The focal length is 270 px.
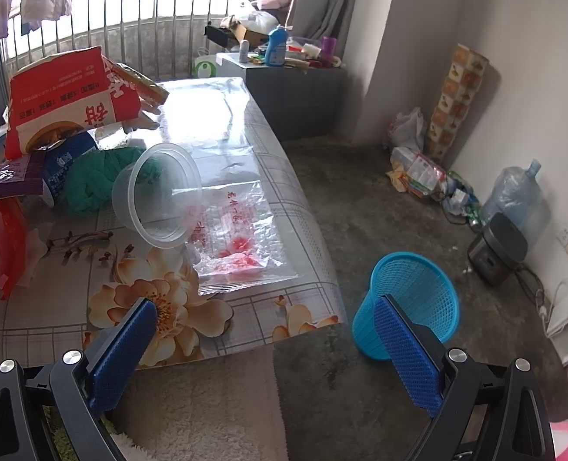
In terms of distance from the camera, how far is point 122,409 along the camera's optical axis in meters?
0.14

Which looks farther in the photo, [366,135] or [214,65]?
[214,65]

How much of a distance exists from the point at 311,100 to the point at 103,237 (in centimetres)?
123.3

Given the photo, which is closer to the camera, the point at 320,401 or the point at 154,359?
the point at 154,359

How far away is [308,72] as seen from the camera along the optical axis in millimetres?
1075

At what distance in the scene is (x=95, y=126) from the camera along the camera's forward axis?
21.0cm

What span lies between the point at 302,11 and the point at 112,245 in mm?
1503

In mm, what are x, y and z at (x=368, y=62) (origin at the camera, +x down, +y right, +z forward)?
(-851, 441, 1121)

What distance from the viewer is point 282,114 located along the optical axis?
1183 millimetres

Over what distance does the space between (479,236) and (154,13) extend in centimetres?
263.5

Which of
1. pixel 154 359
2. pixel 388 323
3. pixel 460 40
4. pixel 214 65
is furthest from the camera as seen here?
pixel 214 65

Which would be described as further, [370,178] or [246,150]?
[370,178]

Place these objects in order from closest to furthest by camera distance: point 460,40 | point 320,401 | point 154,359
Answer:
point 154,359 → point 320,401 → point 460,40

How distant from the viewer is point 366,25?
3.371 feet

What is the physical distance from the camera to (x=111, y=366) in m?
0.06

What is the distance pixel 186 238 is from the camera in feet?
0.75

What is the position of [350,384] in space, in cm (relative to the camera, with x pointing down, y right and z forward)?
(38.6, 17.1, 57.8)

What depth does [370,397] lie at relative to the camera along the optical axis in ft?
1.83

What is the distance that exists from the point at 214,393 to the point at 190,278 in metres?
0.09

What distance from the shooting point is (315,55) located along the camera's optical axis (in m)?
1.10

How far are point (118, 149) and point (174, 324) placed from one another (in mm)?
180

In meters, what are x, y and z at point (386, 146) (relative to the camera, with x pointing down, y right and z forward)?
(-0.493, 0.614, 1.452)

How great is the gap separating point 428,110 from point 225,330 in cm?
171.5
